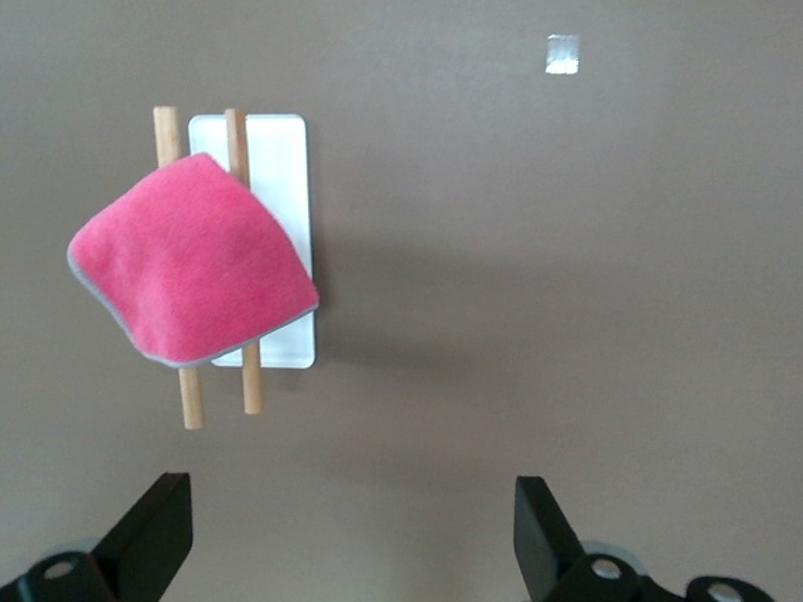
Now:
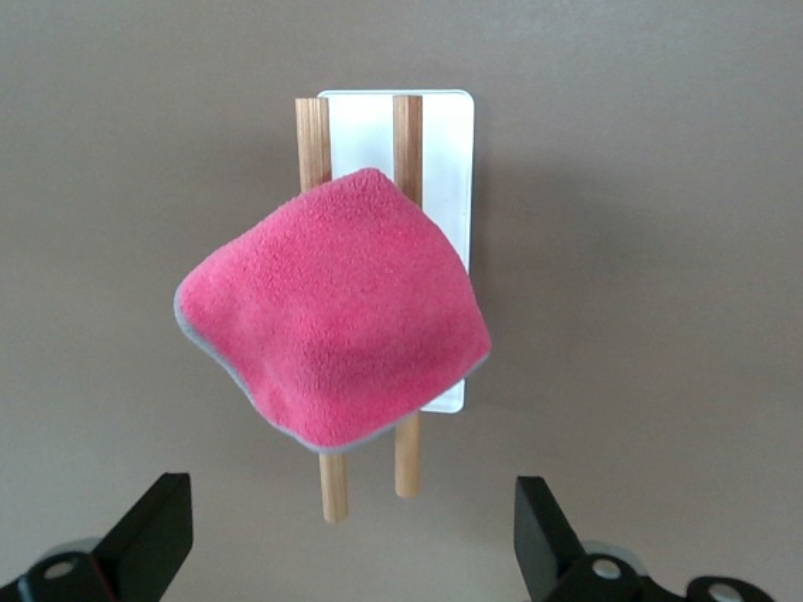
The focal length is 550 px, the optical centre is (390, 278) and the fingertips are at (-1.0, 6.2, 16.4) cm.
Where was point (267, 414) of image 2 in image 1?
[142, 347]
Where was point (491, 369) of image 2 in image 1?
[336, 331]
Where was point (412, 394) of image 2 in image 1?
[248, 323]
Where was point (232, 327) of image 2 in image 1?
[111, 271]
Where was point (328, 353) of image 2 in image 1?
[178, 283]
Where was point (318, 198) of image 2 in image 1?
[166, 171]
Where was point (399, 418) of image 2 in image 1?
[240, 343]
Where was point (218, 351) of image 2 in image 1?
[102, 293]
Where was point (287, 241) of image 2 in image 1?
[145, 199]
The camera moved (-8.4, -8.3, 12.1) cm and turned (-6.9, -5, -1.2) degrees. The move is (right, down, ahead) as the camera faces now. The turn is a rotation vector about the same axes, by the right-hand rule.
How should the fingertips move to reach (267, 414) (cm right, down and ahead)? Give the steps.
Match in image 1: (142, 347)
Lens distortion: small
With the camera's turn undone = (142, 347) rotated by (6.9, 5, 1.2) degrees = (199, 275)
Disparity in y = 275 - 414 = -139 px
Pixels from centre = 275 - 278 = -3 px
Depth = (focal length × move down - pixels from centre × move ahead) / disparity = (550 × (-8.3) - (-3) × 12.1) / (-139) = (-4565 - (-36.3)) / (-139) = -4528.7 / (-139) = 32.6 cm
Right of the camera = (x - centre x) × depth / focal length = (267 - 390) × 32.6 / 550 = -7.3 cm
Down from the camera = (y - centre y) × depth / focal length = (414 - 278) × 32.6 / 550 = 8.1 cm
Offset = (right, down, depth) - fingertips = (-7.3, 8.1, 32.6) - (-1.0, 6.2, 16.4) = (-6.3, 1.9, 16.2) cm
Would closing now pinch that exact spot? no
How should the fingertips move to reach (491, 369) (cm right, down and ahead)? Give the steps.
Match in image 1: (336, 331)
Lens distortion: small
With the camera's turn undone = (336, 331) rotated by (6.9, 5, 1.2) degrees = (384, 264)
Disparity in x = 384 - 491 = -107 px
Pixels from centre = 384 - 390 = -6 px
Depth = (focal length × move right - pixels from centre × move ahead) / disparity = (550 × (-8.4) - (-6) × 12.1) / (-107) = (-4620 - (-72.6)) / (-107) = -4547.4 / (-107) = 42.5 cm
Right of the camera = (x - centre x) × depth / focal length = (491 - 390) × 42.5 / 550 = 7.8 cm
Down from the camera = (y - centre y) × depth / focal length = (369 - 278) × 42.5 / 550 = 7.0 cm
Offset = (right, down, depth) - fingertips = (7.8, 7.0, 42.5) - (-1.0, 6.2, 16.4) = (8.8, 0.8, 26.1) cm
Would closing now pinch that exact spot? no
